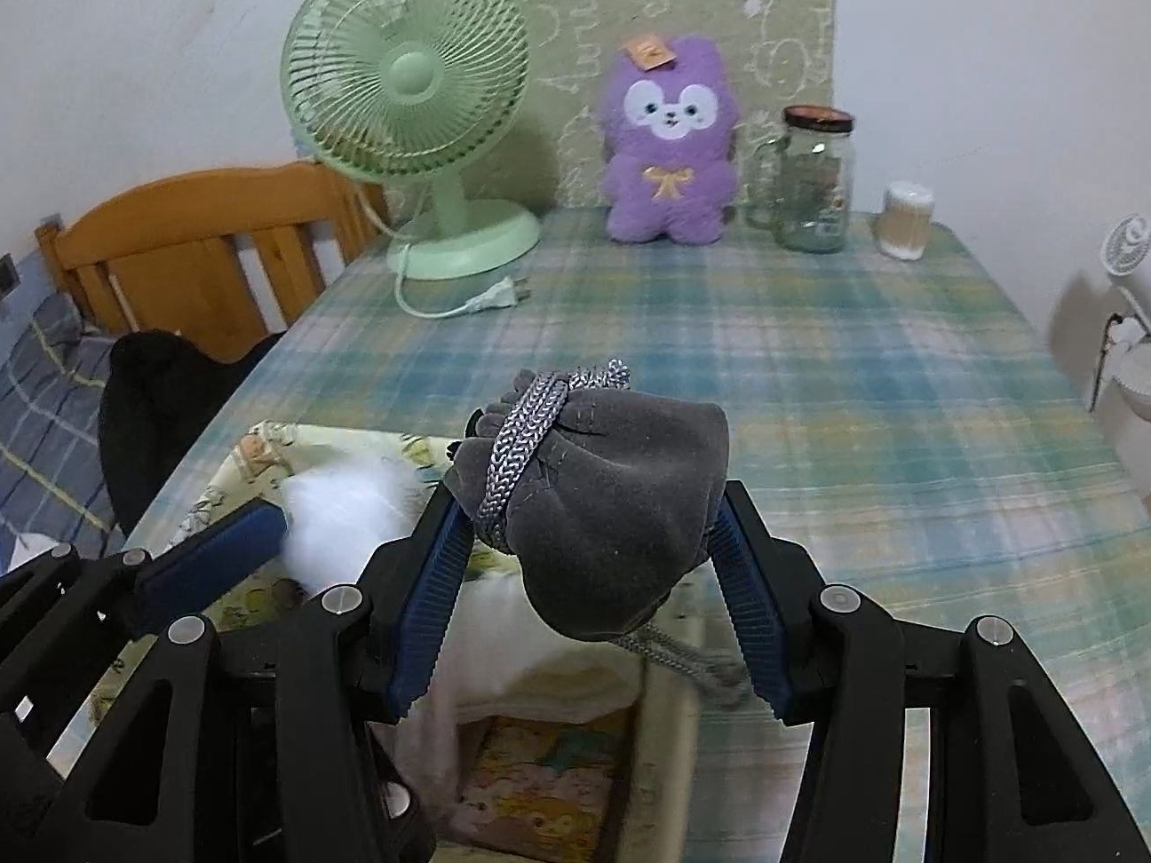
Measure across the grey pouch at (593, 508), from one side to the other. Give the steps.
Physical span ≈ 3.7 cm
Opposite edges: (514, 489), (705, 537)
Span in pixels = √((705 − 514)² + (537 − 489)²) = 197 px
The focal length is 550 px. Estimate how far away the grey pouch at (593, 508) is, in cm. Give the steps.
Distance from the camera = focal length × physical span / span in pixels = 550 × 3.7 / 197 = 10.3 cm
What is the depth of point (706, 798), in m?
0.161
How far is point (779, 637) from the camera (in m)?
0.068
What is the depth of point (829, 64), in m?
0.503
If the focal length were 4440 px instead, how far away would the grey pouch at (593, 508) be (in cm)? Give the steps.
Distance from the camera = focal length × physical span / span in pixels = 4440 × 3.7 / 197 = 83.4 cm
